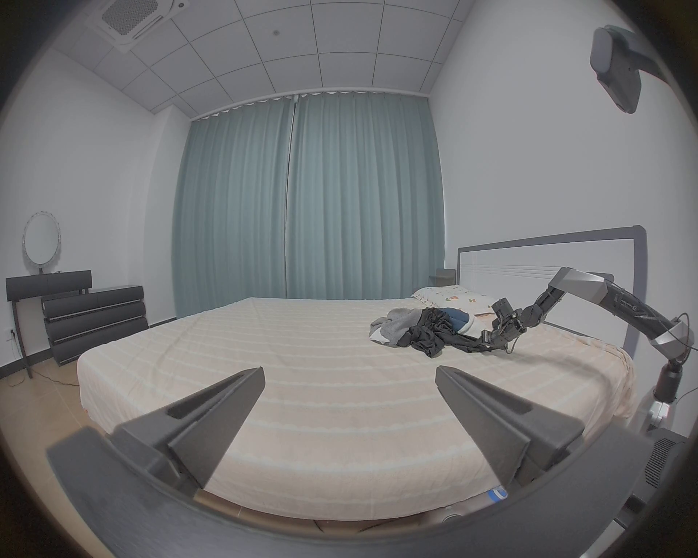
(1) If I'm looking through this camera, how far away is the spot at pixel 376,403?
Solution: It's roughly 37.4 centimetres from the lens.
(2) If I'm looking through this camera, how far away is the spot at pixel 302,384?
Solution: It's roughly 44.3 centimetres from the lens.
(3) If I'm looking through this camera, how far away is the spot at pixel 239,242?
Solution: It's roughly 188.1 centimetres from the lens.
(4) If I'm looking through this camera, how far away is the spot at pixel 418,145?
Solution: It's roughly 180.2 centimetres from the lens.
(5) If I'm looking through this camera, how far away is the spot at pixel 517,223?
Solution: It's roughly 86.2 centimetres from the lens.
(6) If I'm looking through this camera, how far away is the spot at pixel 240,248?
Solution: It's roughly 188.4 centimetres from the lens.
